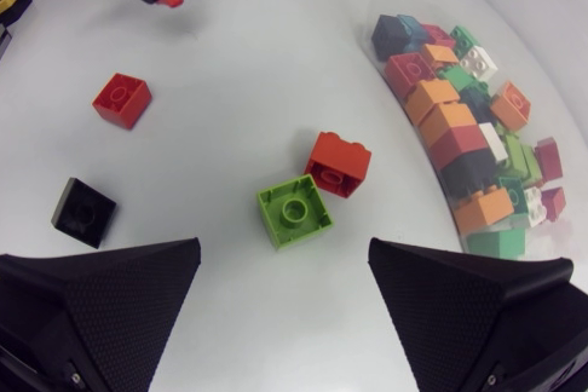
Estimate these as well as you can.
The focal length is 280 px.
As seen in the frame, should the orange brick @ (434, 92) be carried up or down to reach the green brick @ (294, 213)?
Down
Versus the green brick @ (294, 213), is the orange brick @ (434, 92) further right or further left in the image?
Right
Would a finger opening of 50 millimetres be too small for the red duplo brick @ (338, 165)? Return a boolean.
False
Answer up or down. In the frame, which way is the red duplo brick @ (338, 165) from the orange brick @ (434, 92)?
Down
